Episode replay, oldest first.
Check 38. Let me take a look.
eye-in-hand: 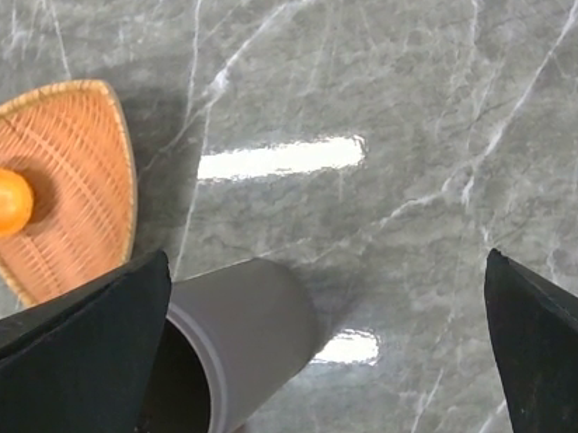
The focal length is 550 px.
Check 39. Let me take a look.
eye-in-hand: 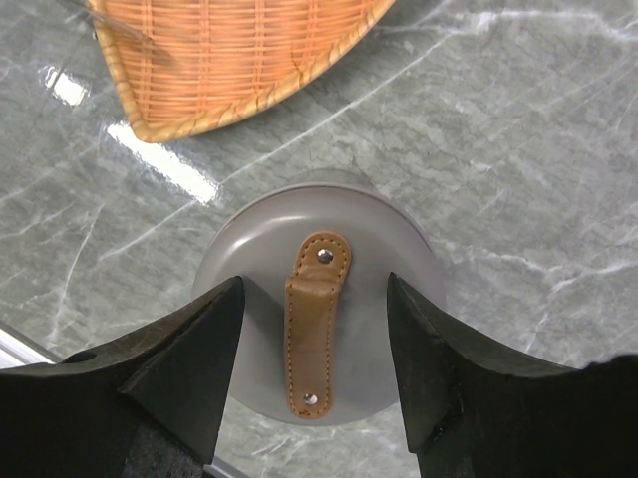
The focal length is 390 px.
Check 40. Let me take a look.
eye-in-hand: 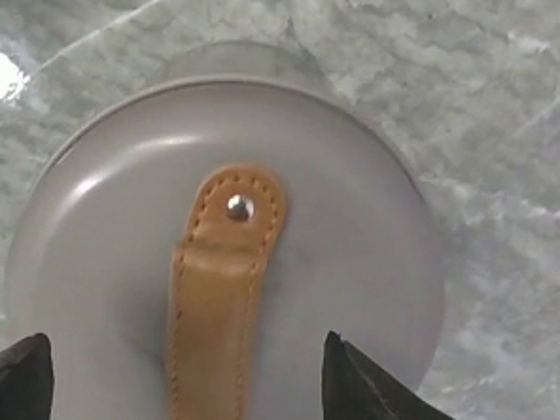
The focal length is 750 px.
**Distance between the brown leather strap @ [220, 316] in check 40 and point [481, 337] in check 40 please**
About 23 centimeters.

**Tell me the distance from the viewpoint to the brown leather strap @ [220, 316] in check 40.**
Estimated at 16 centimeters.

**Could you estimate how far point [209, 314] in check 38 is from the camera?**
It's about 32 centimeters away.

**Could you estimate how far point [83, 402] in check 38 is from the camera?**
The depth is 11 centimeters.

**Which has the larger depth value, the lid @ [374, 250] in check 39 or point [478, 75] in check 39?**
It would be point [478, 75] in check 39.

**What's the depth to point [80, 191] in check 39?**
Depth: 31 centimeters.

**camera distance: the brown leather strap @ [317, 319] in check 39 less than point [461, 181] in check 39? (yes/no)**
Yes

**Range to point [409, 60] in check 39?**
I'd estimate 29 centimeters.

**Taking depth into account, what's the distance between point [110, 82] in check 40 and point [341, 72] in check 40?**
Around 10 centimeters, point to point.

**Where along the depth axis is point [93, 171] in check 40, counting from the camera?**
Looks like 16 centimeters.

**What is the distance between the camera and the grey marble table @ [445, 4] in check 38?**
It's roughly 38 centimeters from the lens.

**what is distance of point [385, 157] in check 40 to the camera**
I'd estimate 17 centimeters.

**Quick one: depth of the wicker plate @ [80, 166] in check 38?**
Approximately 50 centimeters.

